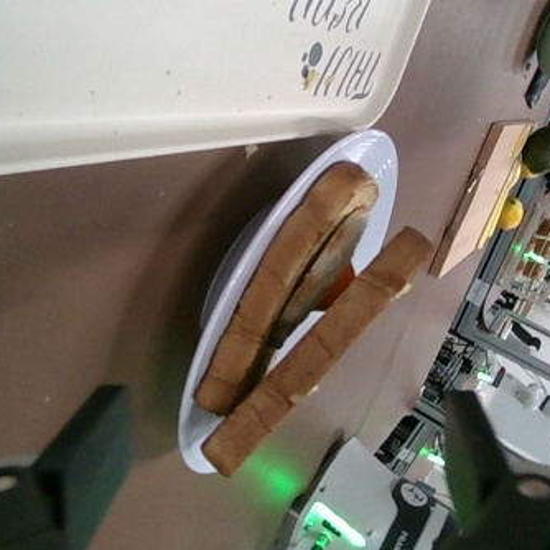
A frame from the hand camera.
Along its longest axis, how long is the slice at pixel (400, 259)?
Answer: around 0.138 m
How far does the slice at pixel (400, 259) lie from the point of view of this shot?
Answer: 0.294 m from the camera.
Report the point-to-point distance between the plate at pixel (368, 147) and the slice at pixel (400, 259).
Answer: Around 0.087 m.
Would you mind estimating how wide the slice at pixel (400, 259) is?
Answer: Just about 0.017 m.
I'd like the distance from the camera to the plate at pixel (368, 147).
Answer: Around 0.359 m.
